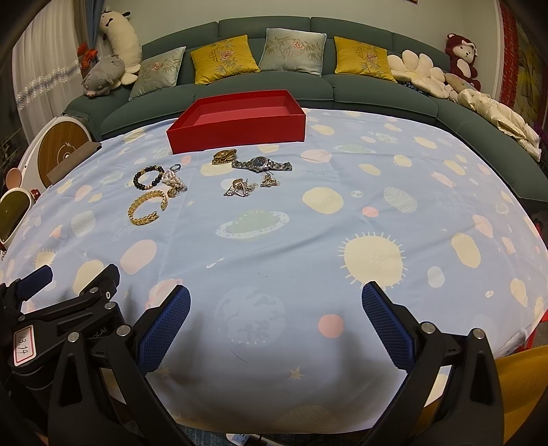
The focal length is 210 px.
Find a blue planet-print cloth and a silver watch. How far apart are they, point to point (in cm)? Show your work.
Blue planet-print cloth: at (276, 347), depth: about 13.0 cm
Silver watch: at (259, 163), depth: about 28.3 cm
Gap across the image: about 17.1 cm
Depth gap = 28.3 - 13.0 = 15.3 cm
Straight-line distance = sqrt(gap across the image^2 + depth gap^2) = sqrt(17.1^2 + 15.3^2) = 22.9 cm
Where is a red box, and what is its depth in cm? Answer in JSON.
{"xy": [269, 116], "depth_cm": 30.8}
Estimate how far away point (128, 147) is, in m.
0.405
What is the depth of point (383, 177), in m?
0.264
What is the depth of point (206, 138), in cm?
32.3
